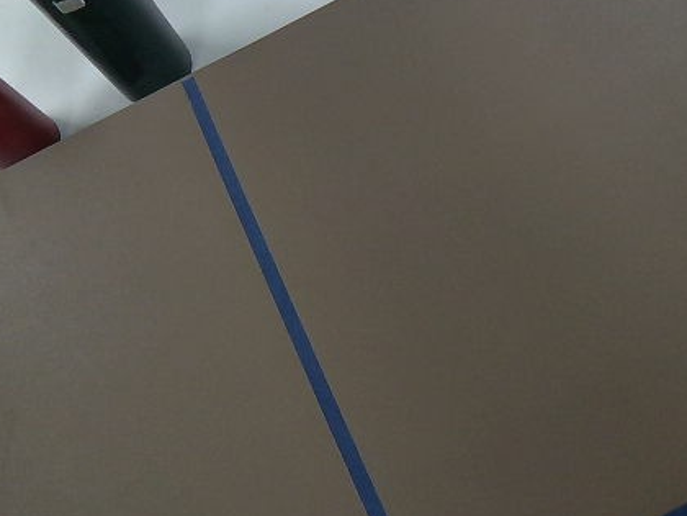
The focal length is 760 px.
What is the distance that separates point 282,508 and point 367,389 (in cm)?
8.5

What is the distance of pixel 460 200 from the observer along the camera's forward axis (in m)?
0.487

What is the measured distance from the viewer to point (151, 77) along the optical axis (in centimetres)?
61.3

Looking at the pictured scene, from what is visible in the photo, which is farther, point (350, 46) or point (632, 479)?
point (350, 46)

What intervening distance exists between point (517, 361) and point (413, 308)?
71mm

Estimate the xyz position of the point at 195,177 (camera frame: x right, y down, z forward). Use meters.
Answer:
(-0.102, -0.056, 0.529)

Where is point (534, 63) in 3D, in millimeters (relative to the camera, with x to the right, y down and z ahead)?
(128, -131, 503)

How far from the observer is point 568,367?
1.460 feet

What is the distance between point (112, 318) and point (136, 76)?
0.681 ft

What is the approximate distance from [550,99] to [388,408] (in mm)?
226

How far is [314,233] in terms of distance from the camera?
0.500 meters

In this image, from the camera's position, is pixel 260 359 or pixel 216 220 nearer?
pixel 260 359

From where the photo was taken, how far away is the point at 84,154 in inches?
21.70

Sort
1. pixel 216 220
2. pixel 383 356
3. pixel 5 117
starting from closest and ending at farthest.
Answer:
pixel 383 356
pixel 216 220
pixel 5 117

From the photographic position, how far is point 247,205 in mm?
516

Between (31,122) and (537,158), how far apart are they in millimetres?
407

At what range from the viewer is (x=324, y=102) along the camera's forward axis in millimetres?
526

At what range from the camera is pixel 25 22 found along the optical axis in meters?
0.705

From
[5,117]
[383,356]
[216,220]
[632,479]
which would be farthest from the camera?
[5,117]

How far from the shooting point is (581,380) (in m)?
0.441

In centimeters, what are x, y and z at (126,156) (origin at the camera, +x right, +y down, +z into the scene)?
(-15.4, -7.2, 54.4)

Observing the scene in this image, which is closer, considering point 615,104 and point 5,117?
point 615,104

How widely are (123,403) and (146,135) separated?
18.8cm
